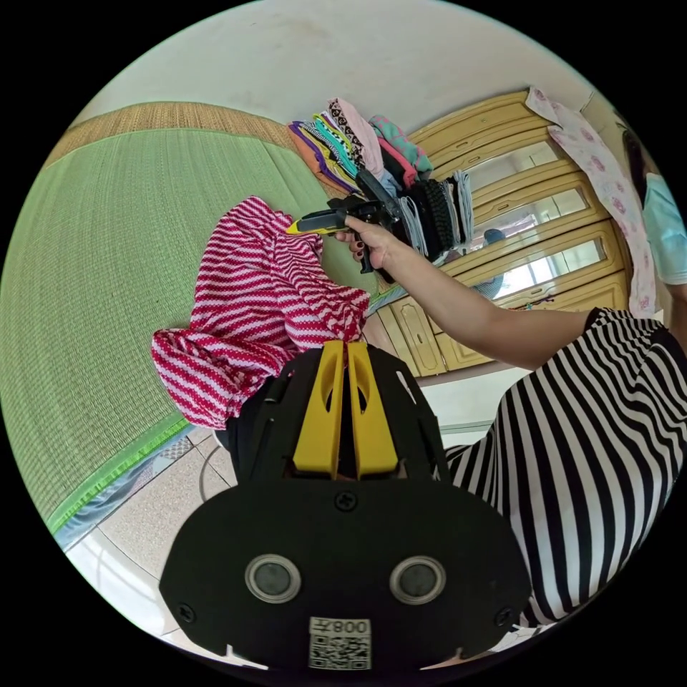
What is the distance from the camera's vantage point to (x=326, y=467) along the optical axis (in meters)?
0.06

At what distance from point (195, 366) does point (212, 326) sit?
6.2 centimetres

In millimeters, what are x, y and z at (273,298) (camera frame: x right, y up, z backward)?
(-122, 86, -317)

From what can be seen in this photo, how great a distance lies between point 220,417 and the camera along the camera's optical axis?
0.684ft

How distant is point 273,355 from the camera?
26.7 cm

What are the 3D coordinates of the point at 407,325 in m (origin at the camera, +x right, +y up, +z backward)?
(0.475, 0.195, -1.539)

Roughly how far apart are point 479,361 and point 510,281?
61.7 cm

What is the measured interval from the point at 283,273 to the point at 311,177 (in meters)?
0.53

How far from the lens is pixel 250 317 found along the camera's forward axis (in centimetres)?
27.7

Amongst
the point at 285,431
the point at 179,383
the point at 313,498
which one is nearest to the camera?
the point at 313,498

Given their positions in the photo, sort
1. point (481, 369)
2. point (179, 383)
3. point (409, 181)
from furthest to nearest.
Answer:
point (481, 369) > point (409, 181) > point (179, 383)

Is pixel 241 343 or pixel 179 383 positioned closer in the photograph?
pixel 179 383

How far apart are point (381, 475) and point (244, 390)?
226 mm

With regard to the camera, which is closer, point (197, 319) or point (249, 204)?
point (197, 319)

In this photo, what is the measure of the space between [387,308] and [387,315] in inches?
2.42

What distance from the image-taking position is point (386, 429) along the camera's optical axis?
7.3 cm

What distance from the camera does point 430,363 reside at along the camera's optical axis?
1.59 m

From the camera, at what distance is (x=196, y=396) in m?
0.20

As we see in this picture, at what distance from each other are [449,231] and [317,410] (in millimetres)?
1077

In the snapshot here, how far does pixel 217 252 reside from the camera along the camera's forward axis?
28.2 centimetres

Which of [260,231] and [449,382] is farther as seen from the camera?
[449,382]

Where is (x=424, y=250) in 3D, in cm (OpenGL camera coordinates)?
(38.1, 49.3, -87.7)

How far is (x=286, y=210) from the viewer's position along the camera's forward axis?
42.4 cm
